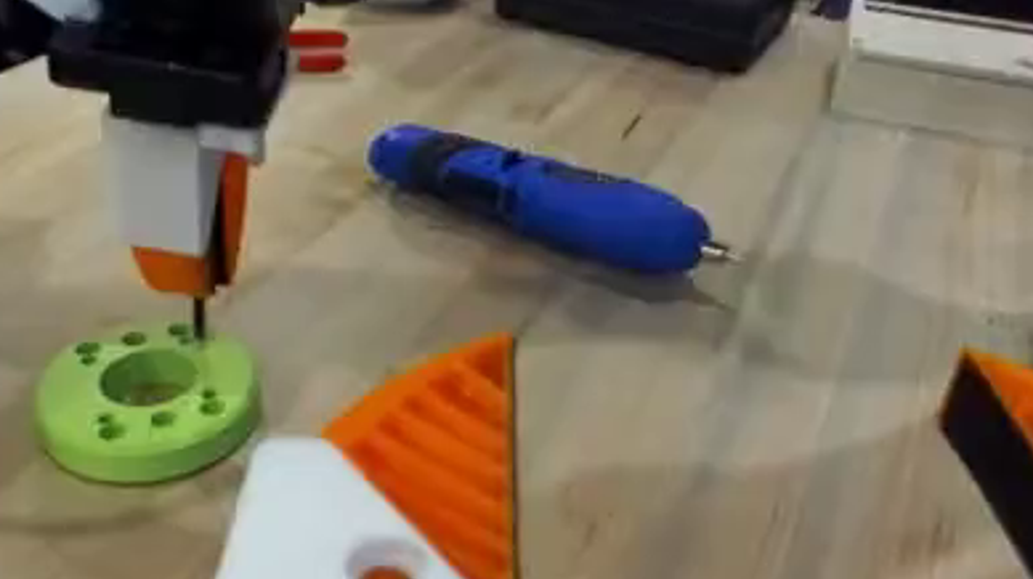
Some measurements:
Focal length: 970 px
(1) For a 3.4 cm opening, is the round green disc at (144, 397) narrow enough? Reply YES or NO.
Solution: NO
